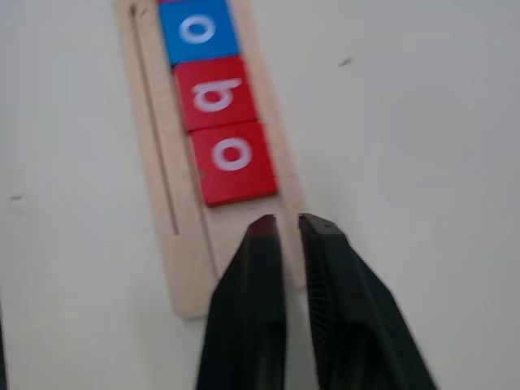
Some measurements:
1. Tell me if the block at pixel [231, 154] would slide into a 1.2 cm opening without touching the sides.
no
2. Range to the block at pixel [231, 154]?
13.2 cm
